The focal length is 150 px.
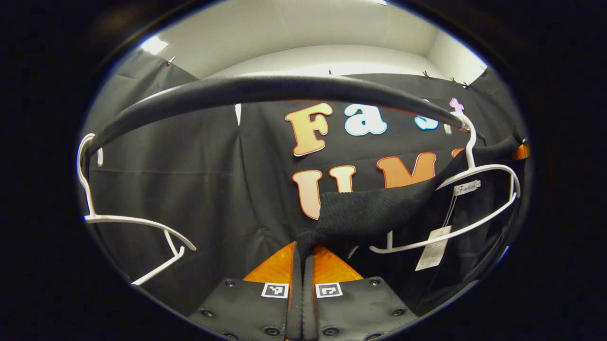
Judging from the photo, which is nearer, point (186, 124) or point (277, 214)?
point (186, 124)

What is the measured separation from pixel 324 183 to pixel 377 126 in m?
0.44

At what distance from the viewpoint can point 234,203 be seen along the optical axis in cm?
67.3

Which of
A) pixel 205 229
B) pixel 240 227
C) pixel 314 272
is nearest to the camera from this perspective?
pixel 314 272

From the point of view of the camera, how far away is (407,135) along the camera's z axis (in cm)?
65.5

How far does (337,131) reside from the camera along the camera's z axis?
2.456 ft

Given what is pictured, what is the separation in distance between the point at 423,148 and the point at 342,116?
48.9 centimetres

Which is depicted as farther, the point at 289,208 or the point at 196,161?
the point at 289,208

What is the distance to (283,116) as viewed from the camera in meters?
0.85

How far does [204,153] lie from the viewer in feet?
1.94

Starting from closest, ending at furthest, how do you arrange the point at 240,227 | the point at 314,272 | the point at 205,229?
the point at 314,272, the point at 205,229, the point at 240,227

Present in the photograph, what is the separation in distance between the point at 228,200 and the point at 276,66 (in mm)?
1731

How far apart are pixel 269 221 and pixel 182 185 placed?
0.48 m

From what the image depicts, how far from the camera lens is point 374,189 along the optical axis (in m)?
0.66

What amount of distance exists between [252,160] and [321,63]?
1.16 metres

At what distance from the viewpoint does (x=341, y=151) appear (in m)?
0.73

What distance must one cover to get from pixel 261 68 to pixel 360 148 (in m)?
1.81

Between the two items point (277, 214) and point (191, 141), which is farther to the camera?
point (277, 214)

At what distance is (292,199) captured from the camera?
0.78m

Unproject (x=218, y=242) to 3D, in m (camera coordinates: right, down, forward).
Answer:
(-0.358, 0.338, 0.508)

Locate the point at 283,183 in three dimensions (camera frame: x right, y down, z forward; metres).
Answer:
(-0.104, 0.066, 0.803)

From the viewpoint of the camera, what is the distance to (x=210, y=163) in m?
0.61

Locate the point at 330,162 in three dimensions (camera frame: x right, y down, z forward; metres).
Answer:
(0.133, -0.059, 0.735)
